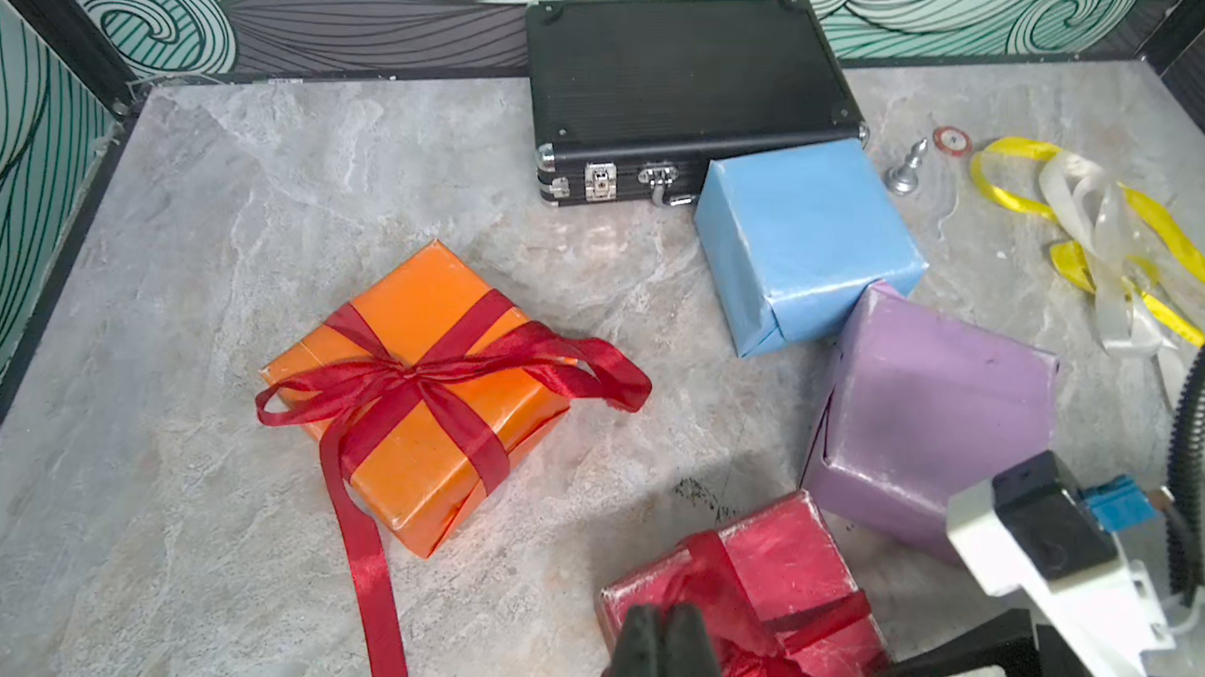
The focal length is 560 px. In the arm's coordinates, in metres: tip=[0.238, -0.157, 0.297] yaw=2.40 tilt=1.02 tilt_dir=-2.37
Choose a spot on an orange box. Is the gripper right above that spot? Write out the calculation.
Orange box: at (415, 481)
Where the gripper would land: (616, 659)
Offset right in the image ≈ -0.115 m
Offset up in the image ≈ 0.079 m
Image right, in the arm's axes = (cos(yaw), sin(yaw)) = (cos(2.40), sin(2.40)) = (-0.737, 0.675)
Image up, in the arm's axes = (-sin(yaw), cos(yaw)) = (-0.675, -0.737)
Move = offset right * image right + offset up * image up = -0.115 * (-0.737, 0.675) + 0.079 * (-0.675, -0.737) = (0.031, -0.136) m
Goal = tip + move = (0.238, -0.157) + (0.031, -0.136) = (0.269, -0.293) m
Distance to move = sqrt(0.031^2 + (-0.136)^2) = 0.139 m
Lined up (within 0.02 m)? 0.139 >= 0.02, so no
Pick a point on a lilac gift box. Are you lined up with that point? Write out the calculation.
Lilac gift box: at (941, 392)
Where the gripper would land: (616, 659)
Offset right in the image ≈ 0.202 m
Offset up in the image ≈ 0.136 m
Image right, in the arm's axes = (cos(yaw), sin(yaw)) = (cos(2.40), sin(2.40)) = (-0.737, 0.675)
Image up, in the arm's axes = (-sin(yaw), cos(yaw)) = (-0.675, -0.737)
Move = offset right * image right + offset up * image up = 0.202 * (-0.737, 0.675) + 0.136 * (-0.675, -0.737) = (-0.241, 0.036) m
Goal = tip + move = (0.238, -0.157) + (-0.241, 0.036) = (-0.003, -0.121) m
Distance to move = sqrt((-0.241)^2 + 0.036^2) = 0.244 m
Lined up (within 0.02 m)? 0.244 >= 0.02, so no
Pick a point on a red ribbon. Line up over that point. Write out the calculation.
Red ribbon: at (366, 392)
Where the gripper would land: (616, 659)
Offset right in the image ≈ -0.152 m
Offset up in the image ≈ 0.124 m
Image right, in the arm's axes = (cos(yaw), sin(yaw)) = (cos(2.40), sin(2.40)) = (-0.737, 0.675)
Image up, in the arm's axes = (-sin(yaw), cos(yaw)) = (-0.675, -0.737)
Move = offset right * image right + offset up * image up = -0.152 * (-0.737, 0.675) + 0.124 * (-0.675, -0.737) = (0.028, -0.194) m
Goal = tip + move = (0.238, -0.157) + (0.028, -0.194) = (0.266, -0.351) m
Distance to move = sqrt(0.028^2 + (-0.194)^2) = 0.196 m
Lined up before moving (within 0.02 m)? 0.196 >= 0.02, so no
